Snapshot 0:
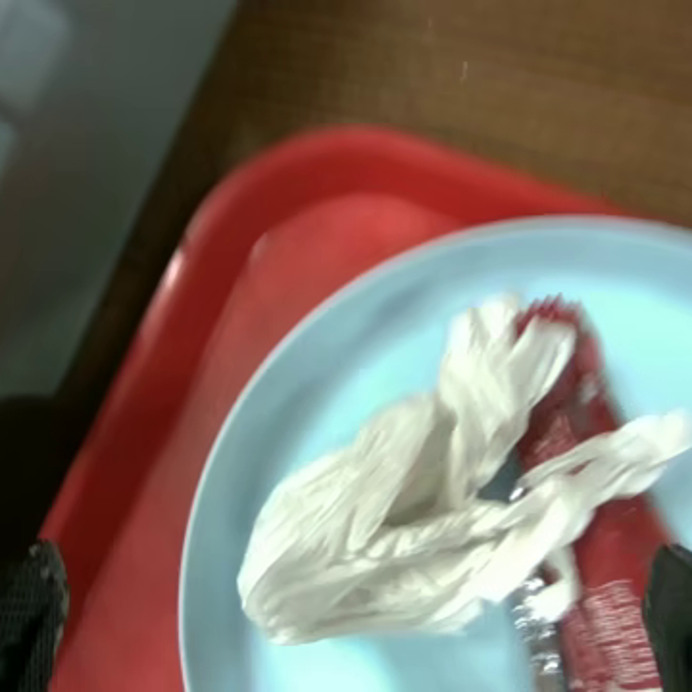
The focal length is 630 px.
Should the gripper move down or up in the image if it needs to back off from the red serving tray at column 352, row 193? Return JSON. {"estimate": "down"}
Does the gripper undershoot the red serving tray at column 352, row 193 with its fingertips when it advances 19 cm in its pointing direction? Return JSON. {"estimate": false}
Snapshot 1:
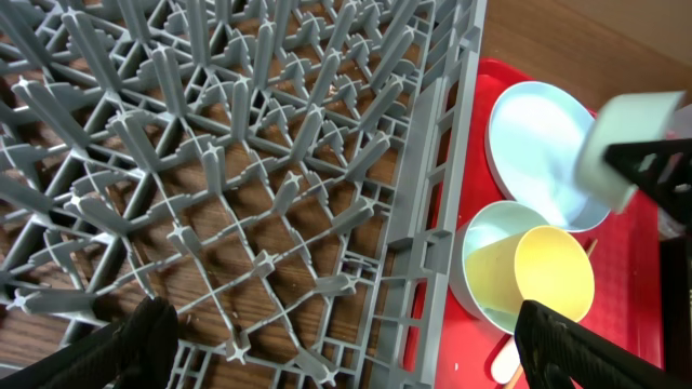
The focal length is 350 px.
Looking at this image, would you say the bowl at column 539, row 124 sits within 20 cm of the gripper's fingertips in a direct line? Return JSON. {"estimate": false}
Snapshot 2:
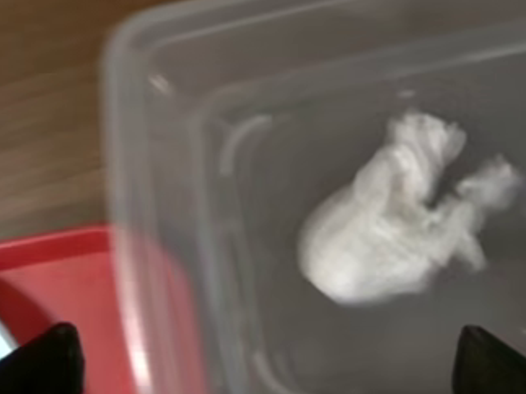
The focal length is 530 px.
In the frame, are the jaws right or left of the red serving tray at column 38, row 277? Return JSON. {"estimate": "right"}
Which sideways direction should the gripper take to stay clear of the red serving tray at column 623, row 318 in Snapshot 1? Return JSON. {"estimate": "left"}
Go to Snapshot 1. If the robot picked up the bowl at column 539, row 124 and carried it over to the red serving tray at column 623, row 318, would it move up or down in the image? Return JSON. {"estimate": "down"}
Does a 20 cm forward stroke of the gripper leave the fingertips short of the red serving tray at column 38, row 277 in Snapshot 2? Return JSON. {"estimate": false}
